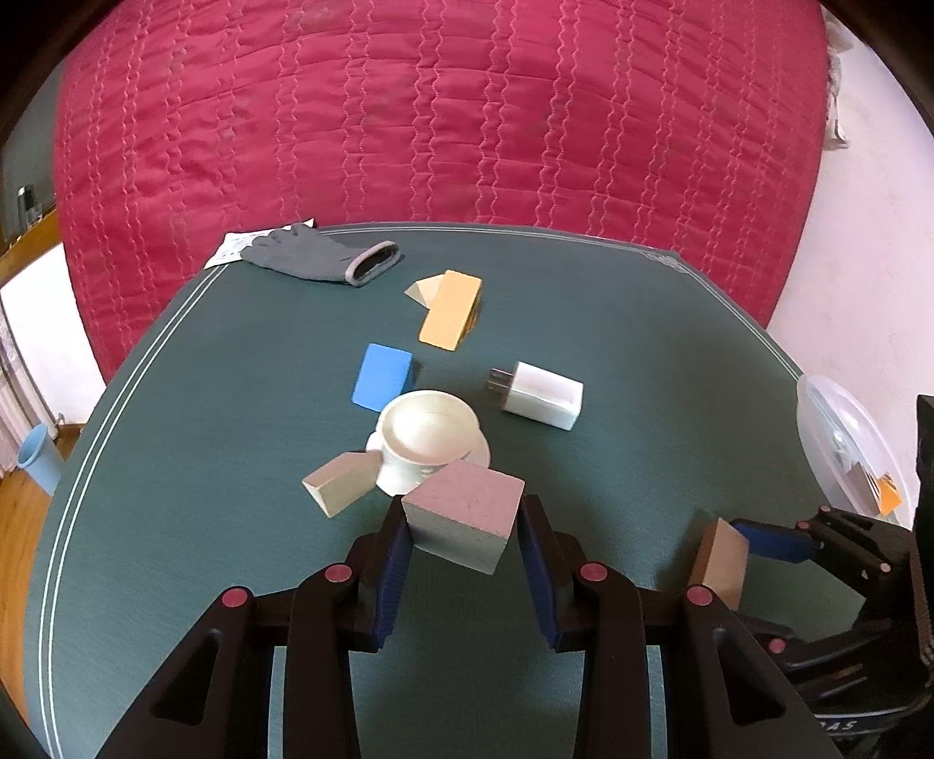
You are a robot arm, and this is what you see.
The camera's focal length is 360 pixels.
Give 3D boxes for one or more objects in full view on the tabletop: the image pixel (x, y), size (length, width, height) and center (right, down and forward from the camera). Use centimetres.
- white power adapter: [531, 392], [6.5, 3.5, 2.3], [3.7, 0.9, 21.7] cm

